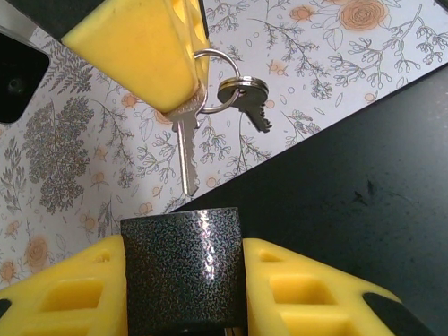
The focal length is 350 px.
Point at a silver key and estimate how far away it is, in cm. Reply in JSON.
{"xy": [253, 89], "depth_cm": 10.9}
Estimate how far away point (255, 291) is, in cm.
6.7
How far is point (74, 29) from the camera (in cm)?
10.0
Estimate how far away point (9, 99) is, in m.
0.17
